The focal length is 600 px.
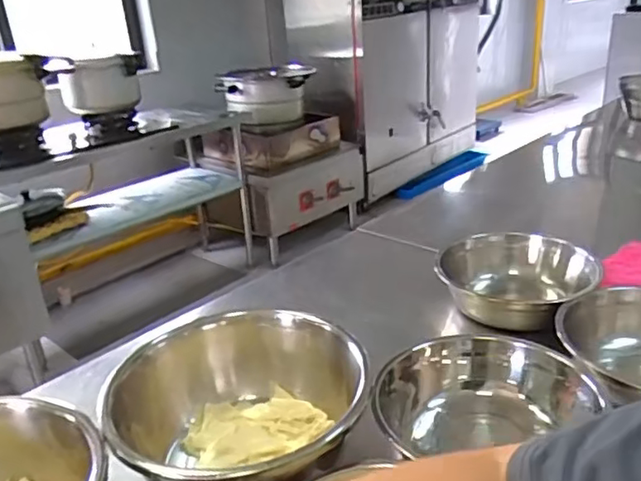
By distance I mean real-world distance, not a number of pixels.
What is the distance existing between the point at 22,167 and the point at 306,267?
1344 millimetres

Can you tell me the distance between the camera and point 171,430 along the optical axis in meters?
0.74

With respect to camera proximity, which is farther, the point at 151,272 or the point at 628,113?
the point at 151,272

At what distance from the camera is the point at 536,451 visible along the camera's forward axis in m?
0.31

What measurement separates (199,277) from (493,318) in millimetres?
2104

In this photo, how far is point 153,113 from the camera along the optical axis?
2.62 m

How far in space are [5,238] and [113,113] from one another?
2.161 feet

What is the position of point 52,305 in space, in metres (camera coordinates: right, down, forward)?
(-1.163, 0.284, 2.649)

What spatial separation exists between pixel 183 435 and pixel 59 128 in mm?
1736

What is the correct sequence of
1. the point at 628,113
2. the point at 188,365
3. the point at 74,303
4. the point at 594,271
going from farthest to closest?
1. the point at 74,303
2. the point at 628,113
3. the point at 594,271
4. the point at 188,365

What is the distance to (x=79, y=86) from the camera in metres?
2.23

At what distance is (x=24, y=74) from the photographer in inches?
77.73

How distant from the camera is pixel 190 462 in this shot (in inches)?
29.80

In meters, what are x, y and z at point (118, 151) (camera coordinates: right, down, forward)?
(-0.772, -0.341, 2.344)

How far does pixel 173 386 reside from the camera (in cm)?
74.2

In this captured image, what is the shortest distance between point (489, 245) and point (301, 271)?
1.245ft

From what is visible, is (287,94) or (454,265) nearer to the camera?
(454,265)

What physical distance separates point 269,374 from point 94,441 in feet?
0.86

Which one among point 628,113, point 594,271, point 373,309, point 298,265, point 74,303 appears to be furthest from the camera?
point 74,303

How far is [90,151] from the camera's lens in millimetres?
2223

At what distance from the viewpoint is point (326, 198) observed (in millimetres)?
2960

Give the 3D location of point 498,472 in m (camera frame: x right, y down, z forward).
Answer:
(0.099, 0.129, 0.326)

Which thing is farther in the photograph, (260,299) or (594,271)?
(260,299)
